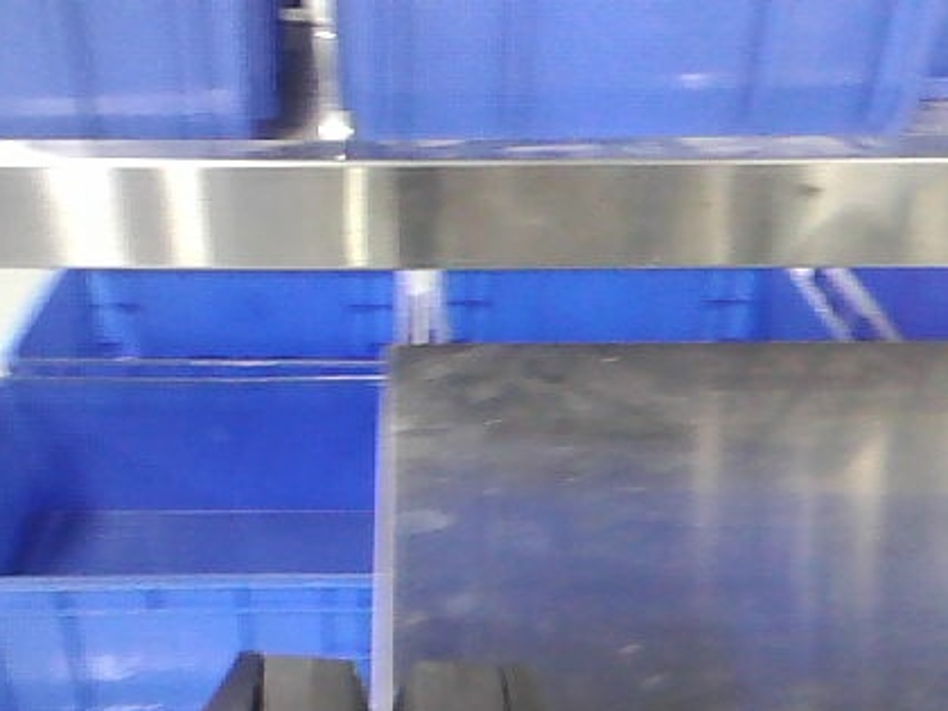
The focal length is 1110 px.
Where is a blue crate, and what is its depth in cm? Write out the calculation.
Position in the image: (518, 68)
Edge pixels: (341, 69), (926, 69)
Size in pixels = 926 - 341 = 585 px
True size ≈ 32.1 cm
Distance from the camera = focal length · true size / size in pixels = 1110 · 32.1 / 585 = 60.9 cm
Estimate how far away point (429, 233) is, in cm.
60.4
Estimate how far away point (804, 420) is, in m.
0.56
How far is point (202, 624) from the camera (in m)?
0.87
